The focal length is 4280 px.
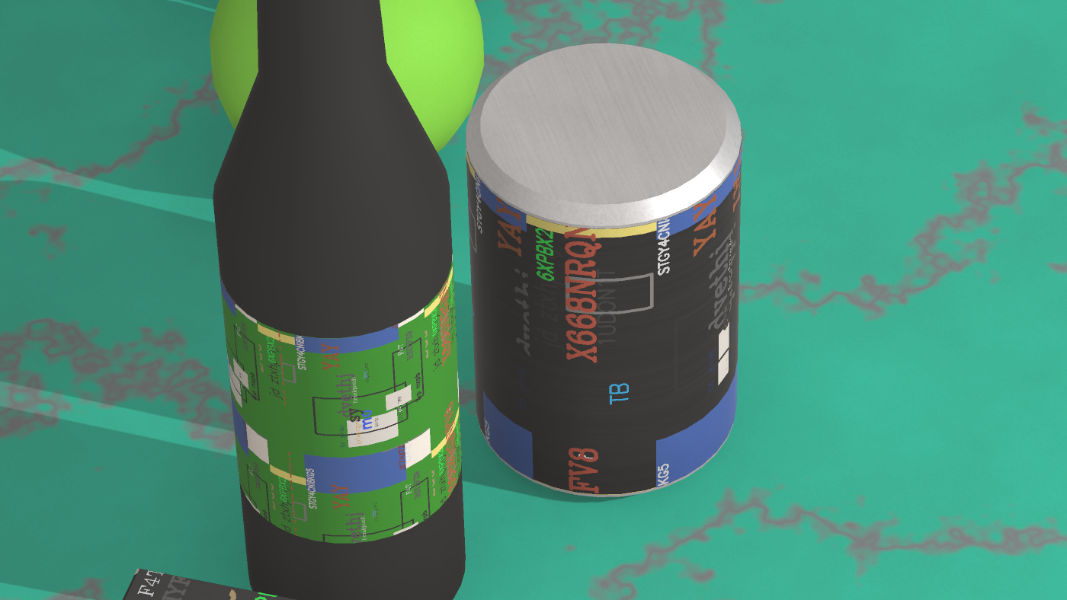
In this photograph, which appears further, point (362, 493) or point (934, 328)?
point (934, 328)

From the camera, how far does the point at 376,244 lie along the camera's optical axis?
1062 mm

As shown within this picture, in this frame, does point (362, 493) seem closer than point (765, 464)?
Yes

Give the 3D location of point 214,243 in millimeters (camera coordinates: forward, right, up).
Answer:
(1275, -95, 17)

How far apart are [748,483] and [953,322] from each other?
8.9 centimetres

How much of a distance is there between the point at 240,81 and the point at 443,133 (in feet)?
0.205

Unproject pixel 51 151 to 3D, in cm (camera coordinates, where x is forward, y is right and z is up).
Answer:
(130.7, -14.7, 4.5)

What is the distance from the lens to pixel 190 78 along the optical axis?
1331 millimetres

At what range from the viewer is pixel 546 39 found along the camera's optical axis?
1.341m

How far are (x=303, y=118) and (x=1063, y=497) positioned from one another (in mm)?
270

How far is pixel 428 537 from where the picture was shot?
1141 mm

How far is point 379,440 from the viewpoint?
110.5 centimetres

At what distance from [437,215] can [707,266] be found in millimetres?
101

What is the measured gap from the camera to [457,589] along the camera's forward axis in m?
1.170

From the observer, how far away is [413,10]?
1.247m

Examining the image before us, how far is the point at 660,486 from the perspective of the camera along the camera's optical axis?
3.908 feet

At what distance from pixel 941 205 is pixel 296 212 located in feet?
0.946

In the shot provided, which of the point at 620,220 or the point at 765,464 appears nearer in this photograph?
the point at 620,220

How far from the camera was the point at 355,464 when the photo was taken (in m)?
1.109

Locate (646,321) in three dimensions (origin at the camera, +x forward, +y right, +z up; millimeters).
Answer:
(1146, 30, -6)

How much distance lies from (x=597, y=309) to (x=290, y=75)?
0.139 metres
